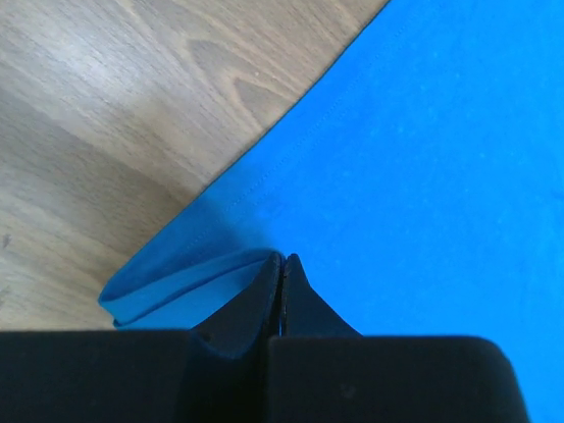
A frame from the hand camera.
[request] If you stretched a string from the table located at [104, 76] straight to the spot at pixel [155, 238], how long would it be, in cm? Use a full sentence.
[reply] The vector from the table located at [104, 76] to the spot at pixel [155, 238] has a length of 7 centimetres.
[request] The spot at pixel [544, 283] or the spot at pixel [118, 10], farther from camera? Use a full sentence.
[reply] Between the spot at pixel [544, 283] and the spot at pixel [118, 10], the one lying at greater depth is the spot at pixel [544, 283].
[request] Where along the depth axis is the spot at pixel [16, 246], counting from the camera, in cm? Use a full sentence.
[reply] Along the camera's viewing axis, the spot at pixel [16, 246] is 16 centimetres out.
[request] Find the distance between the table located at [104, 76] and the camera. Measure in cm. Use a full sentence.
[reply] The z-distance from the camera to the table located at [104, 76] is 16 centimetres.
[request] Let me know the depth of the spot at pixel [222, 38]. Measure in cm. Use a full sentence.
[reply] The estimated depth of the spot at pixel [222, 38] from the camera is 17 centimetres.
